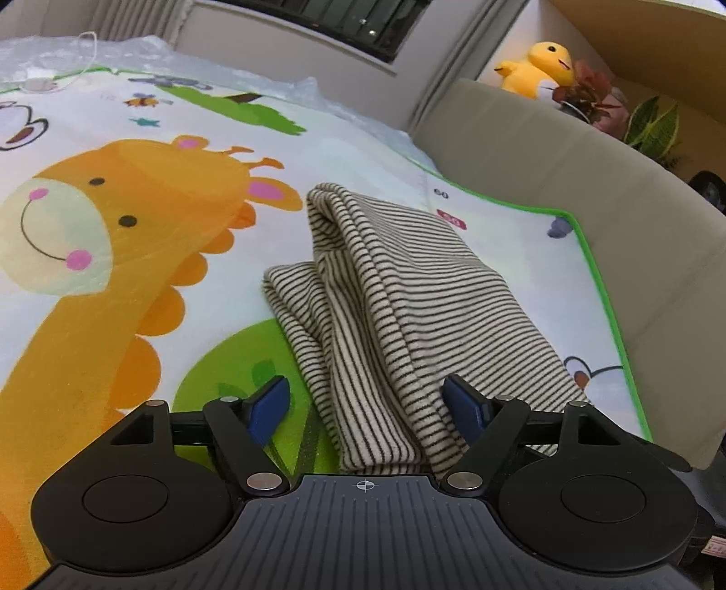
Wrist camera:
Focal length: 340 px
how far away is point (456, 207) from the yellow plush toy located at (541, 68)
Answer: 79.5 cm.
what depth is the yellow plush toy located at (541, 68) at
Answer: 85.4 cm.
Looking at this photo, what's the depth of the cartoon play mat located at (113, 282)?
Answer: 15.4 cm.
how far is it point (201, 64) to the striped garment located at (400, 314)
Answer: 97.5 cm.
closest to cam between the striped garment located at (400, 314) and point (188, 113)?
Answer: The striped garment located at (400, 314).
Report the point-to-point distance between the cartoon play mat located at (113, 282) and point (517, 345).
Answer: 22.6 cm.
